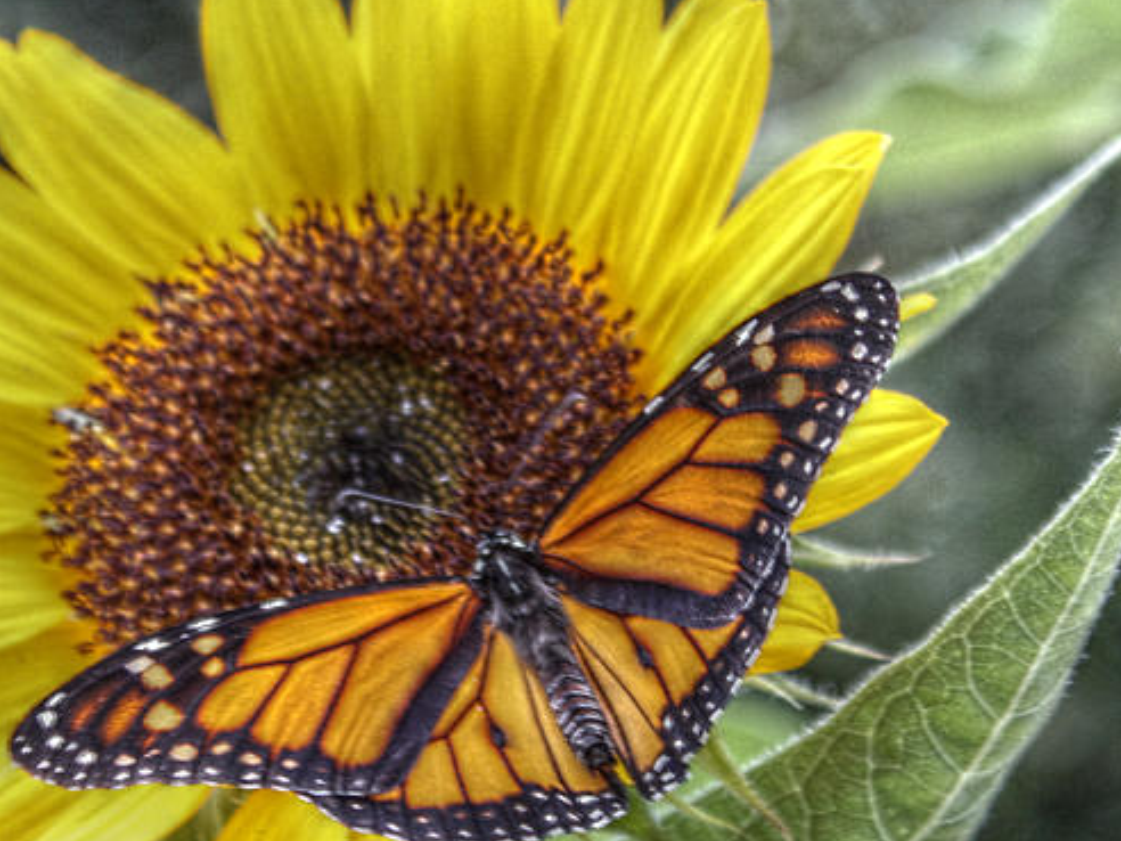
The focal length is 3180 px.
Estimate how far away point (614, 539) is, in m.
0.310
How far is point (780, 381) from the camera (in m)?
0.294
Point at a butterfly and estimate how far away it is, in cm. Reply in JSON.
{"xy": [511, 630], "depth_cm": 30.5}
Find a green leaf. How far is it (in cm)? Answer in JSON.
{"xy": [864, 785], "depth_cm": 28.6}
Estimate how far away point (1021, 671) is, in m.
0.277
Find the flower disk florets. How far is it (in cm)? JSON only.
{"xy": [336, 415], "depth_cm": 36.4}
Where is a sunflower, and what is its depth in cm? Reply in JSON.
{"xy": [251, 372], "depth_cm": 36.7}
